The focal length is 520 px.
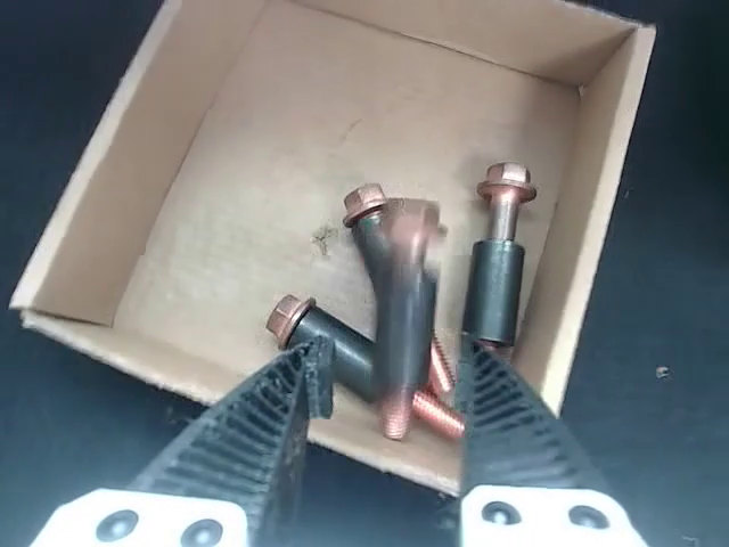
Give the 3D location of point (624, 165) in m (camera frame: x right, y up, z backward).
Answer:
(0.100, 0.038, -0.196)

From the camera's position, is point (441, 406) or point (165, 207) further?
point (165, 207)

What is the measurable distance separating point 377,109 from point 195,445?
152 mm

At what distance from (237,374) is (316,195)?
0.073 m

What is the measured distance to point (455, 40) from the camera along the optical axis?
20.8 centimetres

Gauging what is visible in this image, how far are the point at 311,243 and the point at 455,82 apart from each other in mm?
85

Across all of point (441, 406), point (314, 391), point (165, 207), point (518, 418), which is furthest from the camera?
point (165, 207)

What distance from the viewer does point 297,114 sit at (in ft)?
0.682

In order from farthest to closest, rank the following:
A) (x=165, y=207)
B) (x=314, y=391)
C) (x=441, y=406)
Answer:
(x=165, y=207) → (x=441, y=406) → (x=314, y=391)

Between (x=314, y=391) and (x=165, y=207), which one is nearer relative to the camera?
(x=314, y=391)

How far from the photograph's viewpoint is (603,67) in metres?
0.194

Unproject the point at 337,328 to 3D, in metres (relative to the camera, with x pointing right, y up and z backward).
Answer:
(-0.007, -0.022, -0.177)

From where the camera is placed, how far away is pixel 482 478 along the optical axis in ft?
0.276

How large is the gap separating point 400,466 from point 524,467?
6.3 centimetres

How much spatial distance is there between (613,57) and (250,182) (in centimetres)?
14.2

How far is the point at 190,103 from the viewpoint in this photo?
196 mm

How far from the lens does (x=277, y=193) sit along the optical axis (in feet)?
0.661

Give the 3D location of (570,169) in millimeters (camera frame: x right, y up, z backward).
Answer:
(78, 35, -192)

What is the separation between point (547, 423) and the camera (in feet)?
0.308

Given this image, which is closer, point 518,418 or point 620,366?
point 518,418

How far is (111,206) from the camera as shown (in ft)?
0.565

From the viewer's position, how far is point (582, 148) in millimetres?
186

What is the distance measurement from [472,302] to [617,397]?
0.200ft
